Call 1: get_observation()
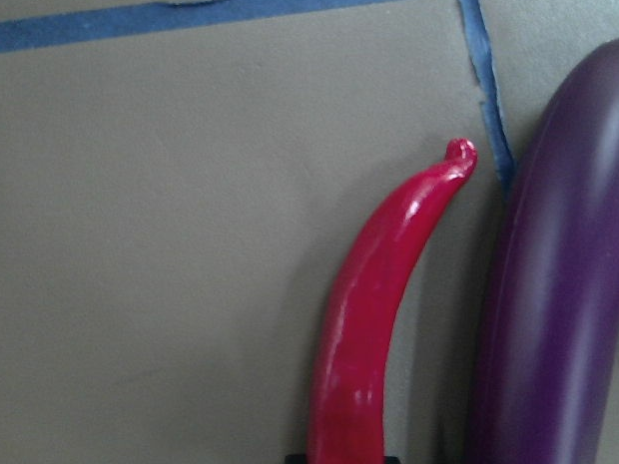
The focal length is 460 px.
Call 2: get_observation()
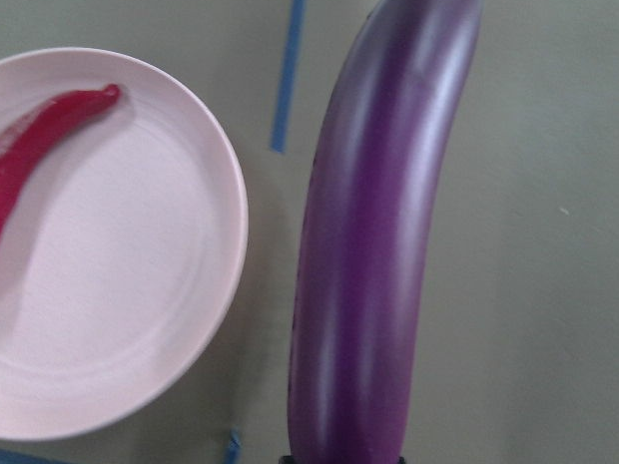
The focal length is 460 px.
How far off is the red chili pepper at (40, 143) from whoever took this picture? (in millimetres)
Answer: approximately 275 mm
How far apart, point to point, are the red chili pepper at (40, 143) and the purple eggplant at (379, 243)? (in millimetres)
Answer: approximately 253 mm
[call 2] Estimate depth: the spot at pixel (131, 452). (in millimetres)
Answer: approximately 251 mm
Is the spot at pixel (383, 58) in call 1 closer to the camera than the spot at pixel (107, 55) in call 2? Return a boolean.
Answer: true
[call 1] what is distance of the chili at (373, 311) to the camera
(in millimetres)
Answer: approximately 143 mm
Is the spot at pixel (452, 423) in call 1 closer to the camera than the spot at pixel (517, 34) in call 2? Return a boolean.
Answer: true
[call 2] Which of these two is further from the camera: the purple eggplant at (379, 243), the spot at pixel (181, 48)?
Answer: the spot at pixel (181, 48)
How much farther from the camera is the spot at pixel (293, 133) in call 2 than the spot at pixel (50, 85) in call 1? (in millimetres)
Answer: 149 mm
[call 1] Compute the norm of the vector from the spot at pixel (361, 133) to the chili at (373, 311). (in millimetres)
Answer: approximately 64 mm
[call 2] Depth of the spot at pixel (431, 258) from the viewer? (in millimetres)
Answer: approximately 275 mm
